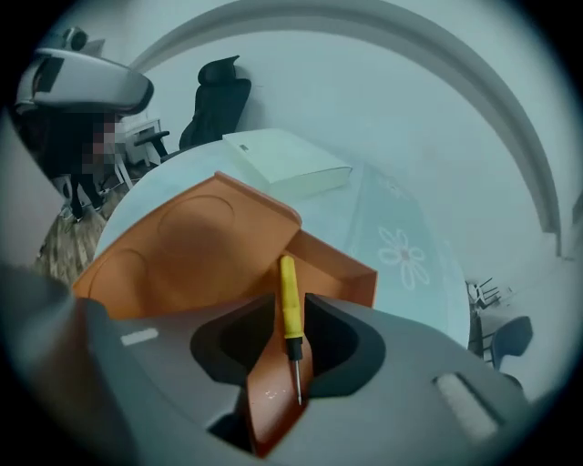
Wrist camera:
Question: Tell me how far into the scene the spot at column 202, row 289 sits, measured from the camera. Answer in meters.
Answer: approx. 0.091 meters

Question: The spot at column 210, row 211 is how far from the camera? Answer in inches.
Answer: approx. 5.3 inches

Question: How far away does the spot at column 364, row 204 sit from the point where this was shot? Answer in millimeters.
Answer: approx. 339 millimeters

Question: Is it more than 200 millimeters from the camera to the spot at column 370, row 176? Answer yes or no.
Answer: yes

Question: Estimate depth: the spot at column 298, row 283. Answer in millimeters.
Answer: approx. 174 millimeters

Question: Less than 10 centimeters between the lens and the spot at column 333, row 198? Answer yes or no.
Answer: no

